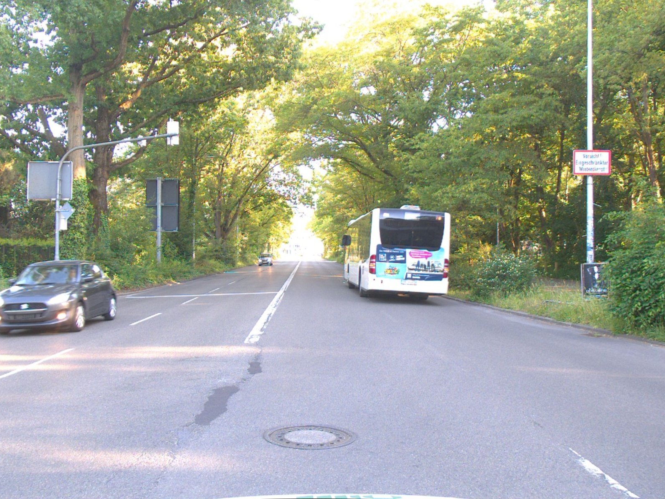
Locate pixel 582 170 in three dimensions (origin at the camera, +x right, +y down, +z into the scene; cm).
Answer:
(631, -190, 1710)

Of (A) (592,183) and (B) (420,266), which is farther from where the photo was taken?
(A) (592,183)

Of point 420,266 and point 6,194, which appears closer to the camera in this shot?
point 420,266

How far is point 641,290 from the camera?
1287cm

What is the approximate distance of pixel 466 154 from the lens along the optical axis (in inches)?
1114

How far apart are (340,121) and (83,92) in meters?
16.6

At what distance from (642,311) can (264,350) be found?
8104 millimetres

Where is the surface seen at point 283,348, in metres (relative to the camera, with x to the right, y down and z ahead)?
(-0.78, 1.51, 10.73)

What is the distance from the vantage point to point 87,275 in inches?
627

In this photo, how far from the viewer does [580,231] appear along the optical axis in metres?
37.7

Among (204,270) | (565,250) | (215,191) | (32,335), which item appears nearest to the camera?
(32,335)

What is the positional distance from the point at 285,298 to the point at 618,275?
11.0 meters

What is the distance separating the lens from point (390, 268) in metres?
20.5

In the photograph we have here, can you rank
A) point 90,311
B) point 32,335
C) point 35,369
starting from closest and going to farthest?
point 35,369 < point 32,335 < point 90,311

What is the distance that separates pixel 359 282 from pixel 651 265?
41.7 feet

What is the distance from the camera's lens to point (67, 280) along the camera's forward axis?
16068 millimetres

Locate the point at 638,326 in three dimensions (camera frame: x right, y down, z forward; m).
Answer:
(6.18, 1.47, 13.77)

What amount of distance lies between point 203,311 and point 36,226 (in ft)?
117

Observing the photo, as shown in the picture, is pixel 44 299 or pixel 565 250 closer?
pixel 44 299

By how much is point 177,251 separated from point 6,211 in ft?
58.7

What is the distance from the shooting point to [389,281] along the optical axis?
20515mm

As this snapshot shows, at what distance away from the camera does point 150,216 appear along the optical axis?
34987 mm

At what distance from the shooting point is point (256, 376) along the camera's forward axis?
27.2 ft
